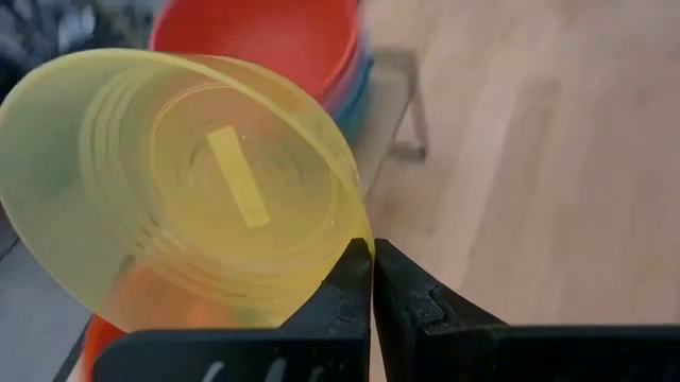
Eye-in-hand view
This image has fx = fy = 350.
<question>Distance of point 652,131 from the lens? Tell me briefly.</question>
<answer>0.400 m.</answer>
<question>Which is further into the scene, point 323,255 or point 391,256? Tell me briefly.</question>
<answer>Looks like point 323,255.</answer>
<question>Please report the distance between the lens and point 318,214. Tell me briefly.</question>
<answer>It's roughly 0.138 m from the lens.</answer>
